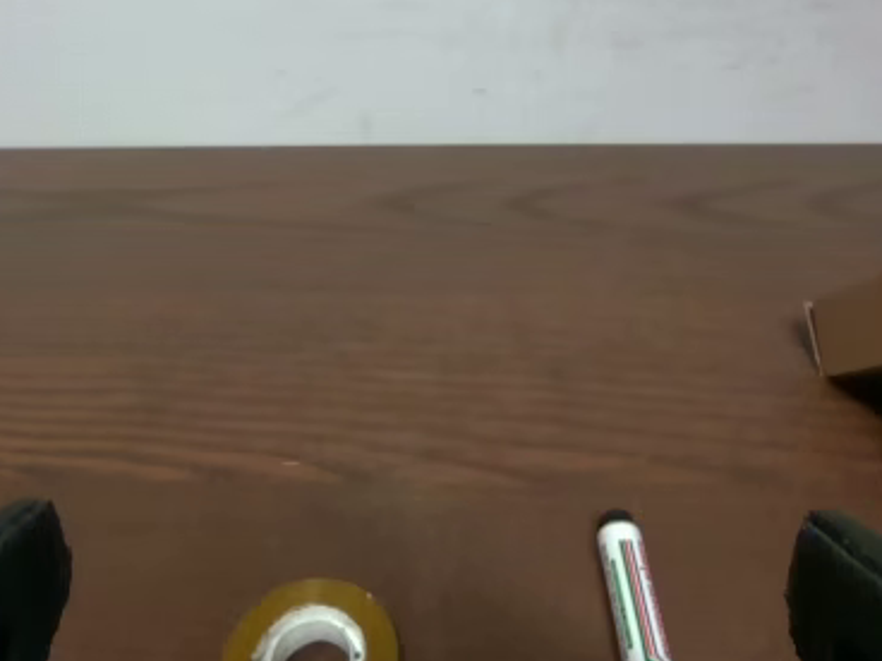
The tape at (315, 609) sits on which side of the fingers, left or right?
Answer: left
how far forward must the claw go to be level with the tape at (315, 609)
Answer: 10.7 centimeters
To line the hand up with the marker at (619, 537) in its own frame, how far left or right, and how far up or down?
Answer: 7.0 centimeters to the right / 13.4 centimeters down
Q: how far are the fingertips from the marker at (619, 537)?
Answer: 20.3 centimeters
